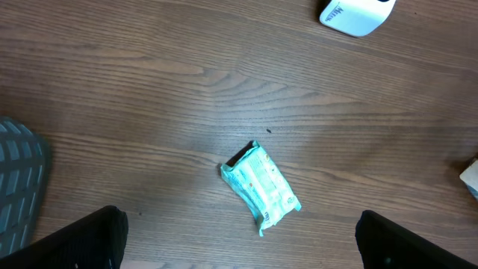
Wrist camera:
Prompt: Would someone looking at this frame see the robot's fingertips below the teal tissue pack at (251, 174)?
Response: Yes.

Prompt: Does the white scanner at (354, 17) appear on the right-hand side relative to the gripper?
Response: Yes.

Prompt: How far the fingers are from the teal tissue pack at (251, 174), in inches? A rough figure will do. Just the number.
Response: 10

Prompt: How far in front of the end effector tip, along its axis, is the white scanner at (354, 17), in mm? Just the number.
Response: 328

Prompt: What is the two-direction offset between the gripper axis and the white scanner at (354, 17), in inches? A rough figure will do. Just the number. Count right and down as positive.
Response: [7, -3]

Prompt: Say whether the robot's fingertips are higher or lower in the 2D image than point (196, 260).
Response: Higher.

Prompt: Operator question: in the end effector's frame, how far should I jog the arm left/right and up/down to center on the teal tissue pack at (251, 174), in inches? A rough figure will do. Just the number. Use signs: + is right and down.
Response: [1, 5]

